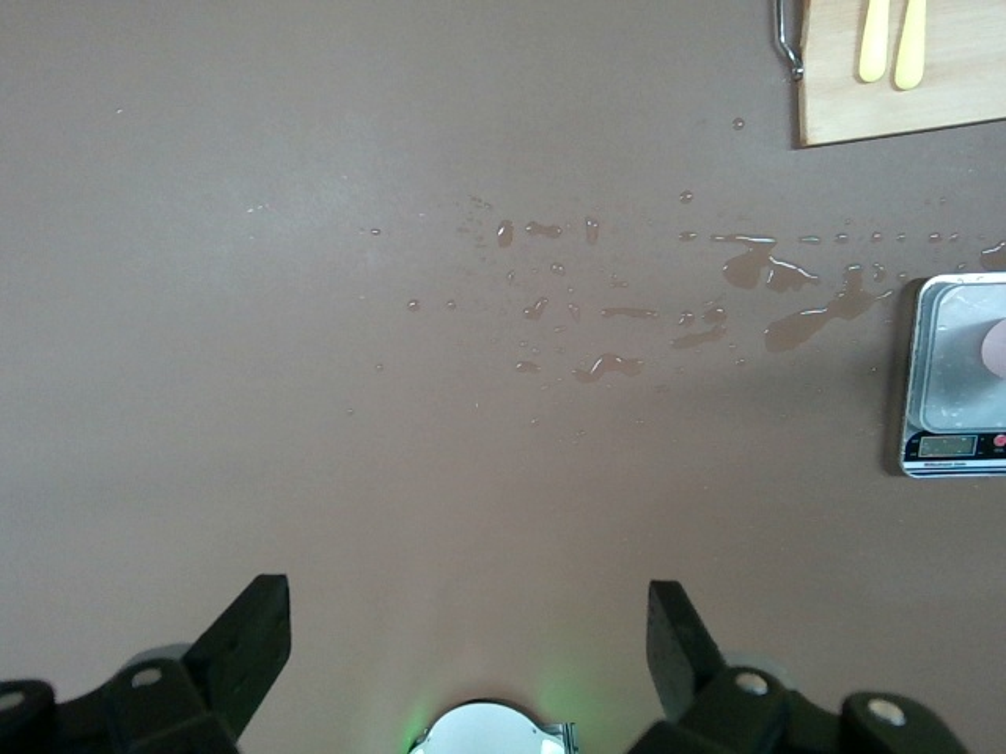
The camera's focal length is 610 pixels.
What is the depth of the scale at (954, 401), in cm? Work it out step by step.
Real span ≈ 20.2 cm
Opposite edges: (953, 275), (953, 475)
Span in pixels = 475 - 275 = 200 px
Depth = focal length * real span / span in pixels = 610 * 20.2 / 200 = 61.6 cm
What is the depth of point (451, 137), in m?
0.572
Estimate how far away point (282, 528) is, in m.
0.678
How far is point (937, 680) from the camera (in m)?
0.691
